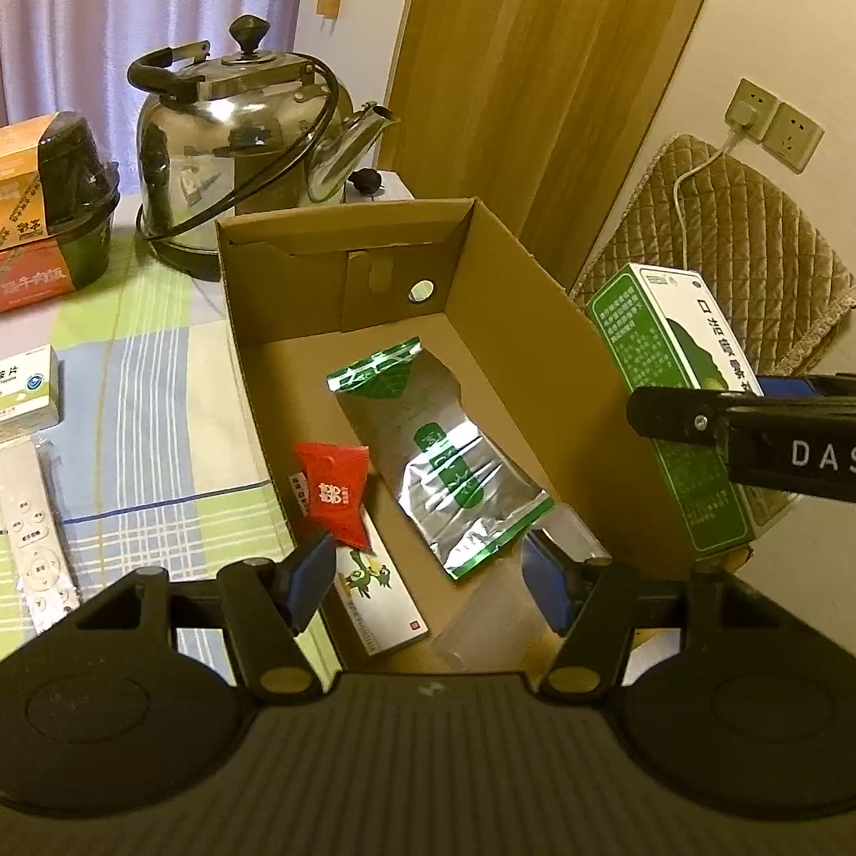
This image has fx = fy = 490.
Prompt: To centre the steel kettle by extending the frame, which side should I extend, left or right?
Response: Left

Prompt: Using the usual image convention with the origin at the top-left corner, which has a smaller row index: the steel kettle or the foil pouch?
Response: The steel kettle

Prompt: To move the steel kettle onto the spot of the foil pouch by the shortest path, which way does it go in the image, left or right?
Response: Right

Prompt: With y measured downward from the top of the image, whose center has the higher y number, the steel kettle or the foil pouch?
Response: The foil pouch

